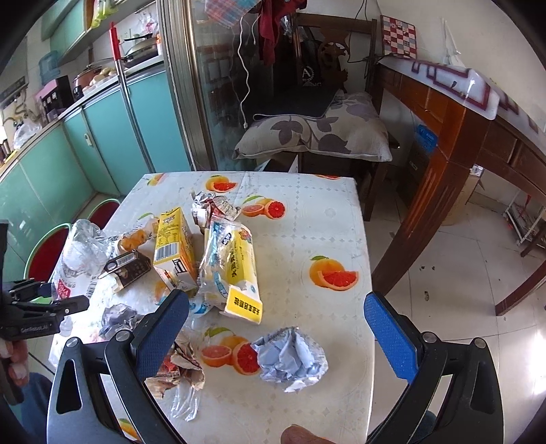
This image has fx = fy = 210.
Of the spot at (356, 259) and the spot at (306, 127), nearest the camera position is the spot at (356, 259).
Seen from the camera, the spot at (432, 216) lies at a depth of 31.3 centimetres.
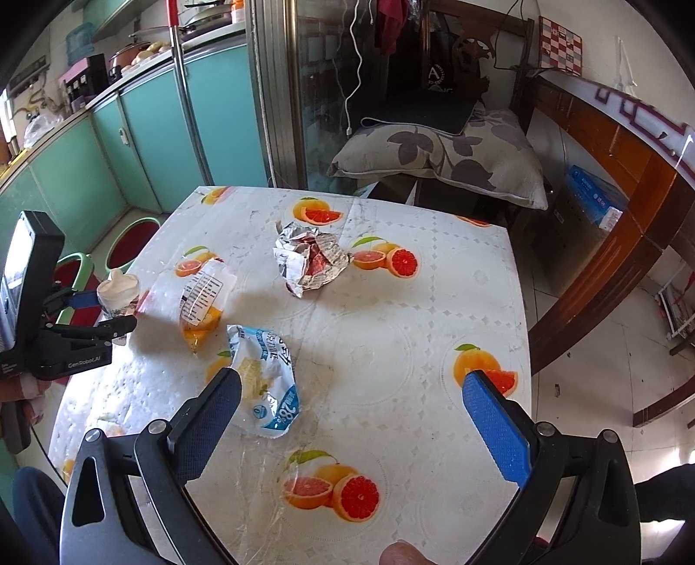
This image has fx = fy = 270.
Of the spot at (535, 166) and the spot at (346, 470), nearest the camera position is the spot at (346, 470).
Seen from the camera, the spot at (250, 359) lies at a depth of 22.4 centimetres.
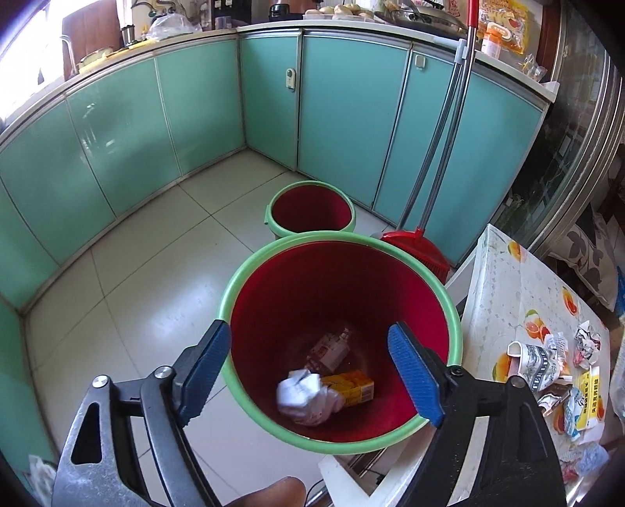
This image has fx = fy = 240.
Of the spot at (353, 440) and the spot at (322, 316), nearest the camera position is the spot at (353, 440).
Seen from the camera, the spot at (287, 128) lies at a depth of 98.8 centimetres.
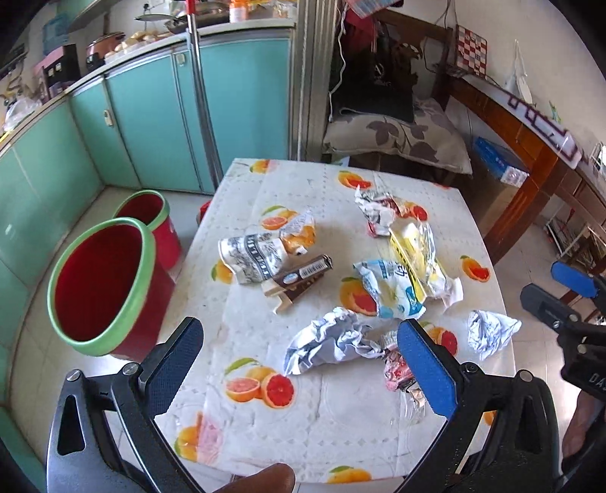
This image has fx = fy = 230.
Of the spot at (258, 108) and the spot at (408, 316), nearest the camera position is the spot at (408, 316).
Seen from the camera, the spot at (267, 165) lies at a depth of 46.6 centimetres.
